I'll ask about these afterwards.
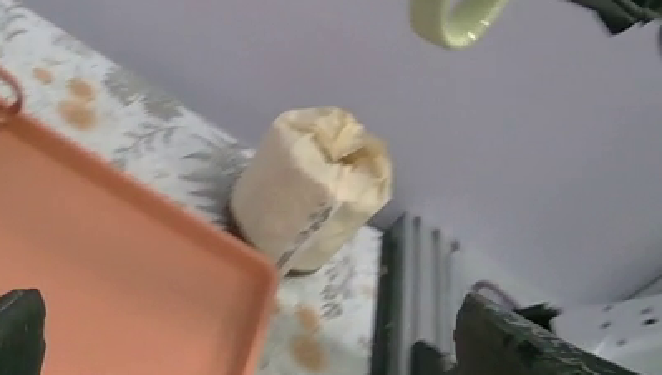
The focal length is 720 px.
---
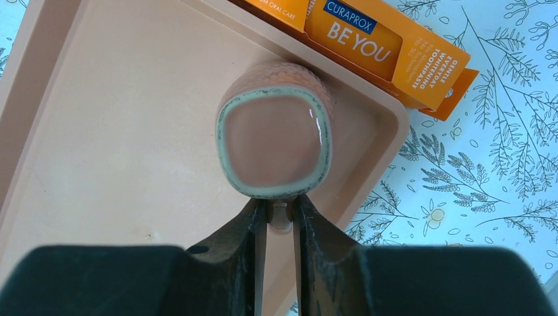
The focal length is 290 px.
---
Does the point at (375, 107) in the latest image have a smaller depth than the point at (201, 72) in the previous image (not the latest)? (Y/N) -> Y
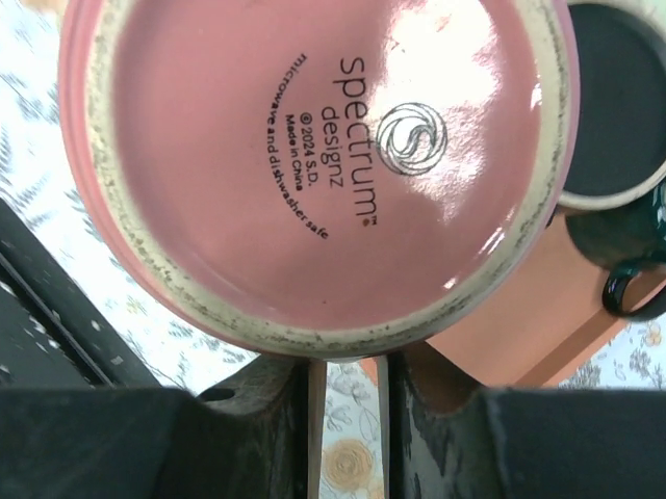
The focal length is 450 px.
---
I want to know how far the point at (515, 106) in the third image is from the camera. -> approx. 6.9 cm
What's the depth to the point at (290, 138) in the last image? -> approx. 6.8 cm
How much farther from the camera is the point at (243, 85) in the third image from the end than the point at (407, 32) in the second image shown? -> 65.4 cm
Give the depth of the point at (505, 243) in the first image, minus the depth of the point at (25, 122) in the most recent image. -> 58.7 cm
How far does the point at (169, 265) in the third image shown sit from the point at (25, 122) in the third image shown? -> approx. 32.6 cm
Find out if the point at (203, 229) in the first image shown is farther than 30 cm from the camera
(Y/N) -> Y
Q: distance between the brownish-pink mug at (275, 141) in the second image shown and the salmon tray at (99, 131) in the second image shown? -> approx. 15.4 cm
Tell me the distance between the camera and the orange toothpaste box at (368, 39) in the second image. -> approx. 17.0 cm
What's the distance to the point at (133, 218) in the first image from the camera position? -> approx. 57.6 cm
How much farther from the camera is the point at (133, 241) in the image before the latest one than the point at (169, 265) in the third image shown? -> 14.7 cm
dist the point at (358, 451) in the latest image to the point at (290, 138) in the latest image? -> approx. 31.1 cm
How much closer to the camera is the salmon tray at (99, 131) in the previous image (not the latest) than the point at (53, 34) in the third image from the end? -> 51.5 cm
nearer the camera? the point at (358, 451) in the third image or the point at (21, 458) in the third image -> the point at (21, 458) in the third image
